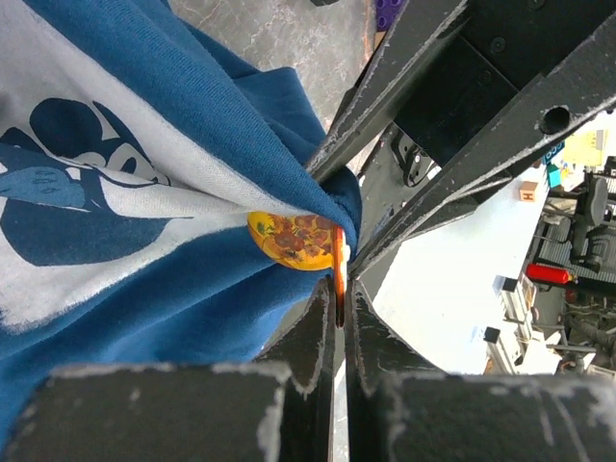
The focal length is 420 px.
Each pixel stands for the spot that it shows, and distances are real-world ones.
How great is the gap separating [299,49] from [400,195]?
20.8cm

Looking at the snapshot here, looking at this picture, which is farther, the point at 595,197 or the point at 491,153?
the point at 595,197

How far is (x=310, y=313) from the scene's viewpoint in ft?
0.344

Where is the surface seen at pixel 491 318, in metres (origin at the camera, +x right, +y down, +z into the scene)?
(0.361, 0.171, 0.784)

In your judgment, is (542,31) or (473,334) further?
(473,334)

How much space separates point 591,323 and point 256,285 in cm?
556.6

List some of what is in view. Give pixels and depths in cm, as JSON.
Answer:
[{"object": "brooch", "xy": [296, 241], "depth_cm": 14.5}]

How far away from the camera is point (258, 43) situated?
301 mm

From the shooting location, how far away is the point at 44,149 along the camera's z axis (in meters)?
0.196

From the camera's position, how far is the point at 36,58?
18.5 cm

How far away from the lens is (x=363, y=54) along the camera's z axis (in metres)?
0.386

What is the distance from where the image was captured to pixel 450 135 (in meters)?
0.179

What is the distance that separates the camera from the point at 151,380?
0.034 metres

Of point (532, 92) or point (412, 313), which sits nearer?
point (532, 92)

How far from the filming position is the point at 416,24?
131 mm

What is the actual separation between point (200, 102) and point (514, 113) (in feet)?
0.322

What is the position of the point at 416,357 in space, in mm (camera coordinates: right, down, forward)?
(20, 23, 75)

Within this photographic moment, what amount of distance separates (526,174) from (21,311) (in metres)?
0.861
